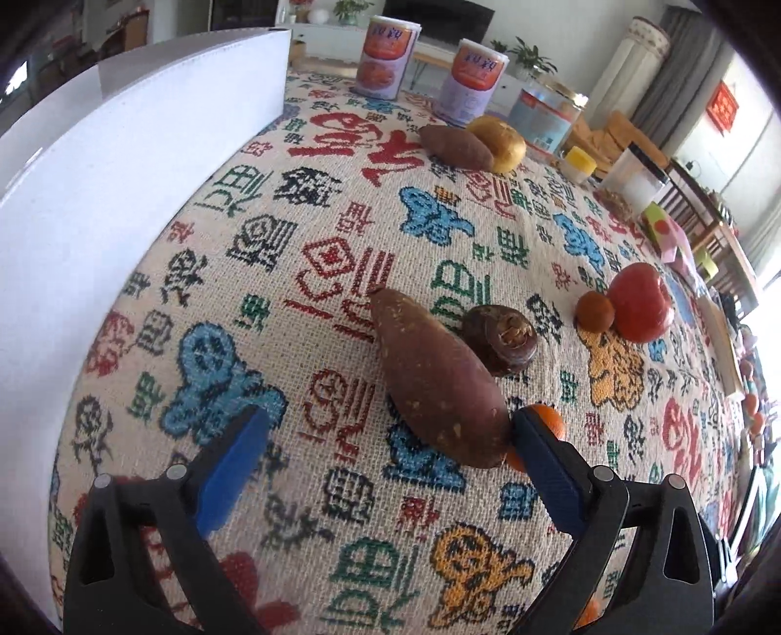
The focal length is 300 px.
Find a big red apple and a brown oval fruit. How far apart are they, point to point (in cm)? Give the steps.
Big red apple: pixel (638, 294), depth ≈ 16.9 cm
Brown oval fruit: pixel (443, 391), depth ≈ 10.8 cm
Offset across the image ≈ 17.7 cm
Depth offset = 16.9 − 10.8 = 6.1 cm
Distance = √(offset across the image² + depth offset²) = √(17.7² + 6.1²) = 18.7 cm
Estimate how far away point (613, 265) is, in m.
0.253
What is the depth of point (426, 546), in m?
0.102
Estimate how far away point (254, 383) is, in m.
0.121
